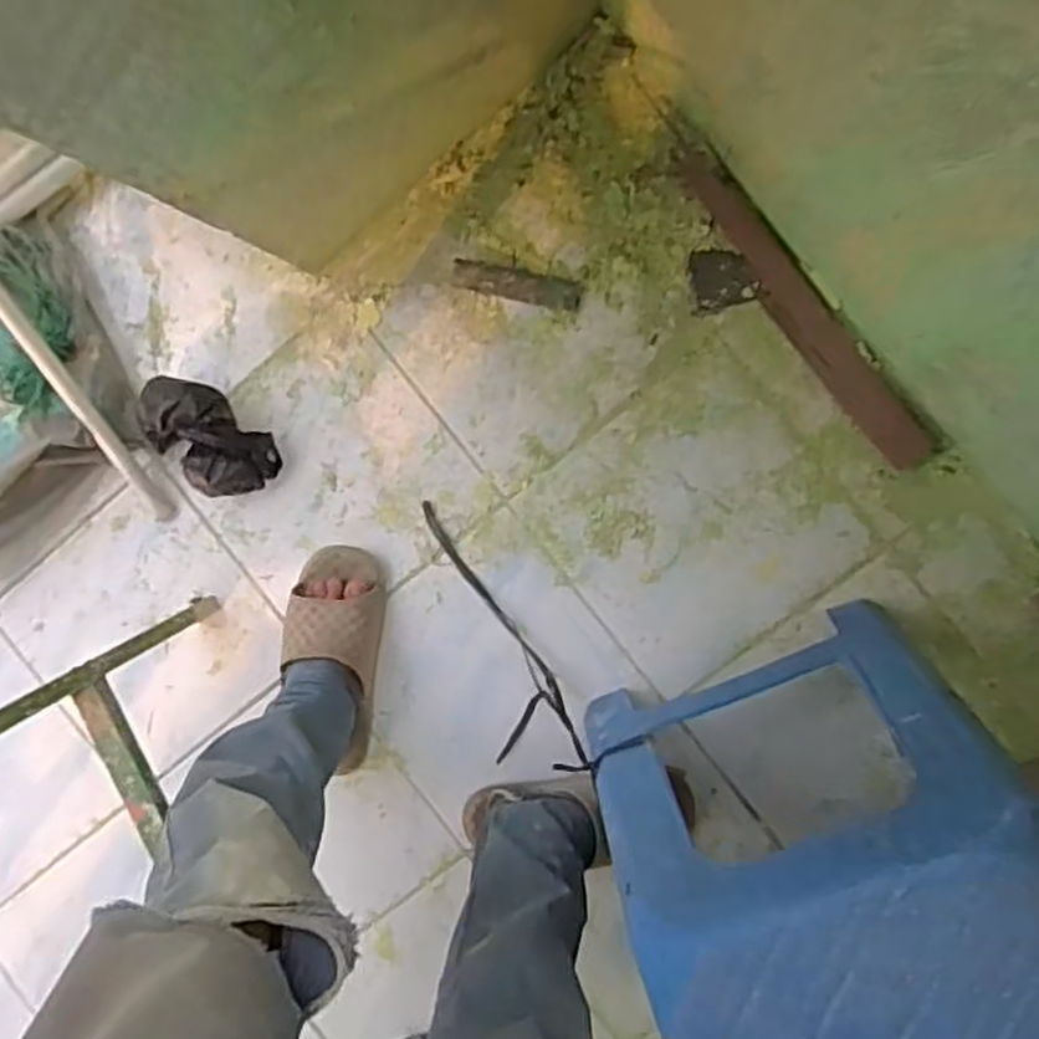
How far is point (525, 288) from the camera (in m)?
0.938
